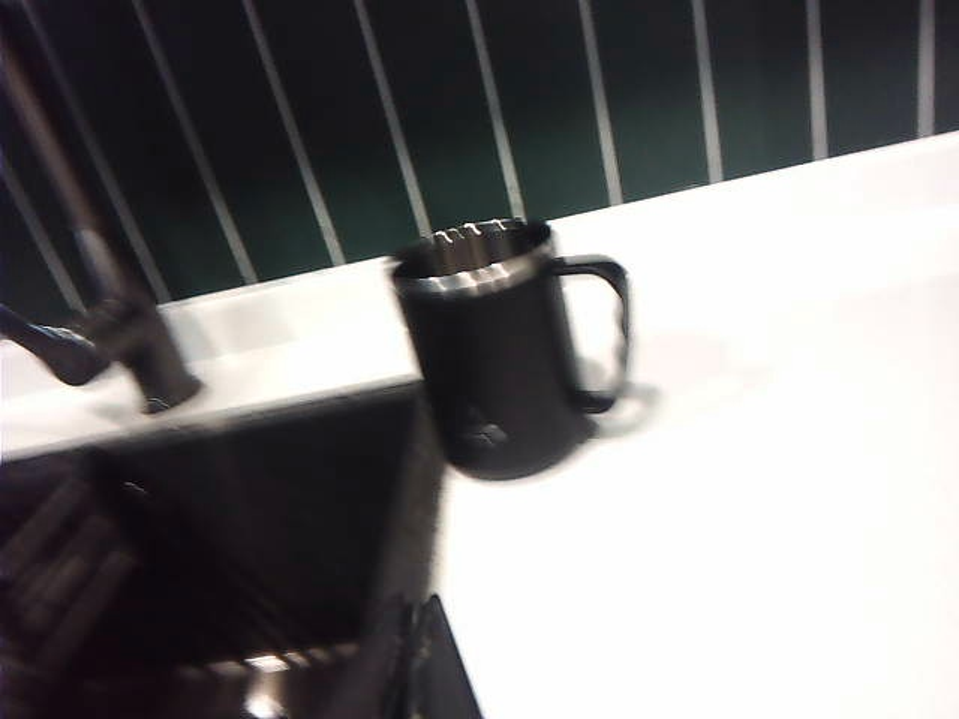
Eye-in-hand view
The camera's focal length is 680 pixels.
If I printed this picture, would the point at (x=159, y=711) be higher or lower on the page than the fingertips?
Lower.
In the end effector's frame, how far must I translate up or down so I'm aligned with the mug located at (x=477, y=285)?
4.7 cm down.
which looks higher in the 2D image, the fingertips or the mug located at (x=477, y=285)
The mug located at (x=477, y=285).
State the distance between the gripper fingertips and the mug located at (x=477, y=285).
Roughly 21.4 cm.
